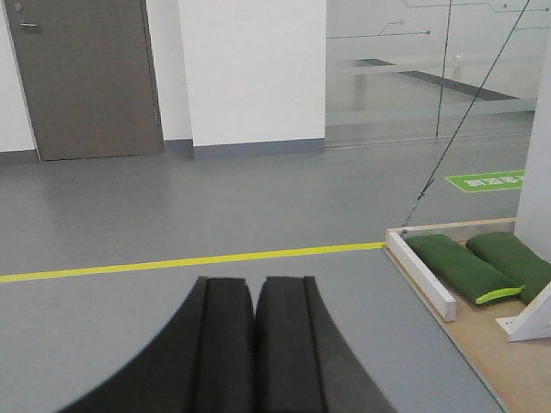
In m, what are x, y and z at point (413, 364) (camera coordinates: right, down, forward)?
(0.394, 0.453, 1.349)

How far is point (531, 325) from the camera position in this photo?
4.562ft

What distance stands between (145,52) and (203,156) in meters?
0.807

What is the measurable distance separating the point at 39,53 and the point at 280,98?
1.634 metres

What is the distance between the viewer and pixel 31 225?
2.290 m

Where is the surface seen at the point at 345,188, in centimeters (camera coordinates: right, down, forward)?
(39.4, -10.4, 260.1)

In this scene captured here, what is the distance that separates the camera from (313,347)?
0.100m

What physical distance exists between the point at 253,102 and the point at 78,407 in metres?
3.081

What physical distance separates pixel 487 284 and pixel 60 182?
2469 mm

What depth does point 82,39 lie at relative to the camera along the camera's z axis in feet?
9.785

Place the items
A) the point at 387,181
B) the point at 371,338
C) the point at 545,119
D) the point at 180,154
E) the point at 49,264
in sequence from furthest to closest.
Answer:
1. the point at 180,154
2. the point at 387,181
3. the point at 49,264
4. the point at 545,119
5. the point at 371,338

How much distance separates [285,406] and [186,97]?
3.310 metres

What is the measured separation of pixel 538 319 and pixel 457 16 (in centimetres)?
244.8

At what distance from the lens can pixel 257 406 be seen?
8.5 centimetres

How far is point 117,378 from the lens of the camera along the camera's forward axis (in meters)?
0.087

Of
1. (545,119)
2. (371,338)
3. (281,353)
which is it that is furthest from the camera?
(545,119)

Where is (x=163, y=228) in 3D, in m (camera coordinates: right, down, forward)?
(-0.547, 0.108, 2.207)

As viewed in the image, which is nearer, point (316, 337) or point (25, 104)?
point (316, 337)

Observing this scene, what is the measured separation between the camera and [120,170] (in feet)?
9.906

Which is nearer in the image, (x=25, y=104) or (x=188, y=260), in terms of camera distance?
(x=188, y=260)

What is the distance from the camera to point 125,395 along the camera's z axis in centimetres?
8.1

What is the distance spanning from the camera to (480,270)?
5.254ft
